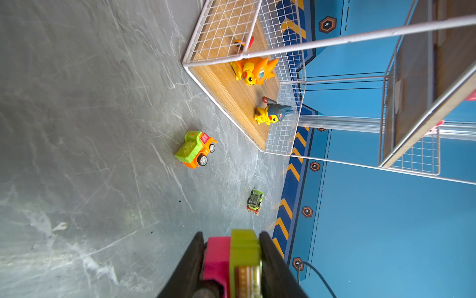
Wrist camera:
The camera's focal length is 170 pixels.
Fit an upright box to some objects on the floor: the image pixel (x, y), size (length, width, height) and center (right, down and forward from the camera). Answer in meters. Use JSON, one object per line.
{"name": "green orange toy truck", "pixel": [193, 153], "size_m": [0.044, 0.030, 0.030], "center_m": [-0.056, 0.001, 0.214]}

